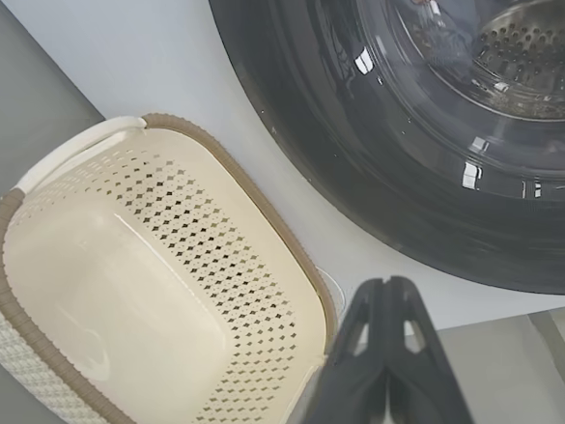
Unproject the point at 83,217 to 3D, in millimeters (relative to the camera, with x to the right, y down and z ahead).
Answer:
(-179, 6, 492)

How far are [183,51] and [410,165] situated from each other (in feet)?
0.69

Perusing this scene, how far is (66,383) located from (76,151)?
14.4cm

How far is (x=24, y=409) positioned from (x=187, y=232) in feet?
0.65

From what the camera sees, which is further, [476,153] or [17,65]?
[17,65]

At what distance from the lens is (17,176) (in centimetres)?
45.7

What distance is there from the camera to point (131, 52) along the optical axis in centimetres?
43.7

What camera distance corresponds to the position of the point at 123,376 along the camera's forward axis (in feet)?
1.55

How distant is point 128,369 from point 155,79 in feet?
0.87

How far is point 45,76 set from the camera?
500 millimetres

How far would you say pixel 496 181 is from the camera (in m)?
0.34

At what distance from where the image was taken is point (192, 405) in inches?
19.65

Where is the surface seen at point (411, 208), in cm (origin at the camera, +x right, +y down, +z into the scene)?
(10.1, -0.2, 35.8)

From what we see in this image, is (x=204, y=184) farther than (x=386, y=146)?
Yes

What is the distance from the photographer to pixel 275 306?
522 millimetres

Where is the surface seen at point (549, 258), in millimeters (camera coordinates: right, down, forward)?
(204, 37, 329)

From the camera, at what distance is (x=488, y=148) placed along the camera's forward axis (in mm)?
344

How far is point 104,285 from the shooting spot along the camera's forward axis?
49.2cm

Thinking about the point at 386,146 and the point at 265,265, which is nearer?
the point at 386,146

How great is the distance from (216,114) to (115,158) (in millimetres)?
94

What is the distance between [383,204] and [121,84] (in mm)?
267
